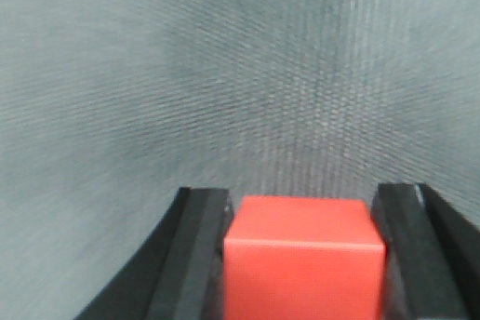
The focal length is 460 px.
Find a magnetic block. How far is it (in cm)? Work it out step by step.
Pixel: (304, 257)
Edge pixels: (224, 263), (383, 263)
Size in pixels = 383 - 224 = 159 px
True size ~ 3.1 cm
Depth = focal length * true size / size in pixels = 460 * 3.1 / 159 = 9.0 cm
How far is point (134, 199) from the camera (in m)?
0.13
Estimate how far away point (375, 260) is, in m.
0.09
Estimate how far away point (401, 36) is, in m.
0.13
